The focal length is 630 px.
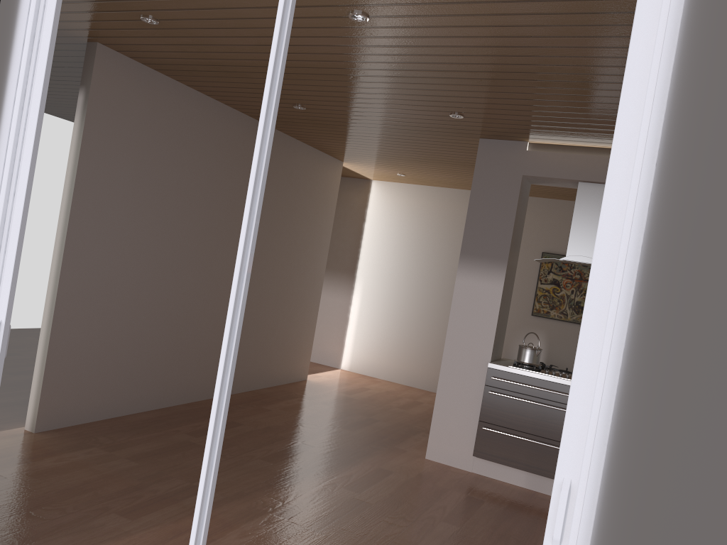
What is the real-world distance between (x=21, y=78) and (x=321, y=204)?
4984 millimetres

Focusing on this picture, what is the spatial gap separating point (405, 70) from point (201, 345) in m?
3.25

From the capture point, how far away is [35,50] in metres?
2.44

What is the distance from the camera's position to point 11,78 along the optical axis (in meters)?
2.46

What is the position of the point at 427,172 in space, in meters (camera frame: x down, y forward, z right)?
(-1.17, 7.41, 0.76)

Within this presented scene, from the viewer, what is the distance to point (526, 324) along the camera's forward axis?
7.85m

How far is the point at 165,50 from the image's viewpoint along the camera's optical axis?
4201mm

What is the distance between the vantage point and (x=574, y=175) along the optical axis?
488 centimetres

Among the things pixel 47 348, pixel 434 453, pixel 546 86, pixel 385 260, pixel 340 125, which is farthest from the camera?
pixel 385 260

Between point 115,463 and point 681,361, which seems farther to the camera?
point 115,463

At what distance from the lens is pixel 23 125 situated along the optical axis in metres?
2.45

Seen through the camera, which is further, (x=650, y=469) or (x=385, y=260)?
(x=385, y=260)

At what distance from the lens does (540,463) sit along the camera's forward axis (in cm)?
479

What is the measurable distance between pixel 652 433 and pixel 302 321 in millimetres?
6091

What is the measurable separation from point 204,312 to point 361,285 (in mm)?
3393

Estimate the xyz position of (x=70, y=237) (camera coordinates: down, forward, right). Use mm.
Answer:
(-241, 4319, -2009)

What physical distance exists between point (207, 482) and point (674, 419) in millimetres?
1386

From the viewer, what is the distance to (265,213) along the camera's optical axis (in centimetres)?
636

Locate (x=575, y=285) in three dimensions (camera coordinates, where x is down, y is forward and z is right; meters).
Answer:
(0.16, 7.62, 2.56)

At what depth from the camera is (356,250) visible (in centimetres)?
888

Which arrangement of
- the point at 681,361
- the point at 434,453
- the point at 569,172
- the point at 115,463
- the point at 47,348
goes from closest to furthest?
the point at 681,361
the point at 115,463
the point at 47,348
the point at 569,172
the point at 434,453

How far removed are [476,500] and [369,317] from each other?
14.7 ft

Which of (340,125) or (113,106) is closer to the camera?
(113,106)
